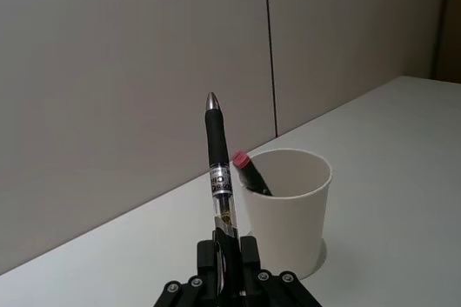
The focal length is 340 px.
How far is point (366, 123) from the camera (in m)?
0.627
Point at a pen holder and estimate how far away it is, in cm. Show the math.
Location: (286, 219)
Edges: (246, 206), (324, 217)
Size in pixels = sqrt((324 - 246)**2 + (217 - 206)**2) = 79 px
Real size ~ 6.9 cm
Distance from the camera = focal length * real size / size in pixels = 340 * 6.9 / 79 = 29.7 cm
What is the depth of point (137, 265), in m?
0.384
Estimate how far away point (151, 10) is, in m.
0.419
